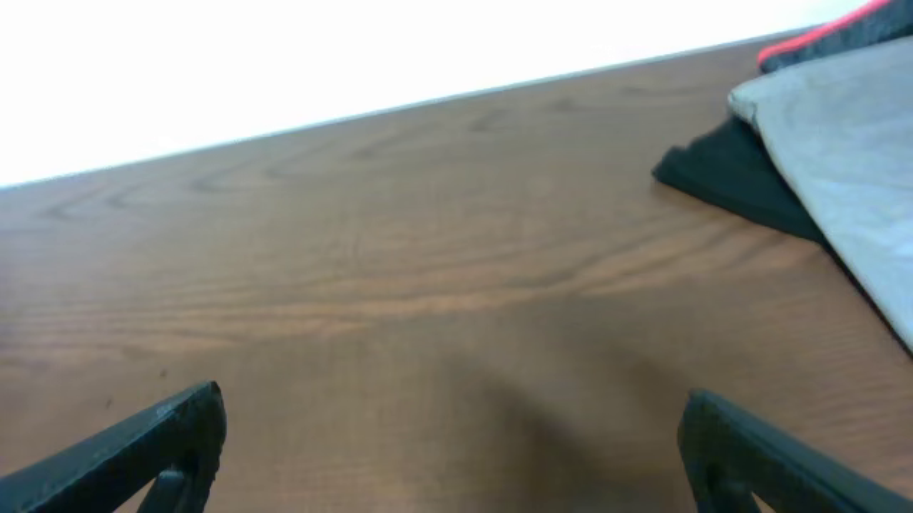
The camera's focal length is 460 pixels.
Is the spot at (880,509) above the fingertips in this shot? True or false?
false

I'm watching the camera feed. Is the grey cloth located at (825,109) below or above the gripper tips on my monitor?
above

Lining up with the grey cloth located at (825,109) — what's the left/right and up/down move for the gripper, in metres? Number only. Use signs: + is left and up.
-0.287, 0.027

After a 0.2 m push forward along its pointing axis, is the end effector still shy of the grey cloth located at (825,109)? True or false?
true

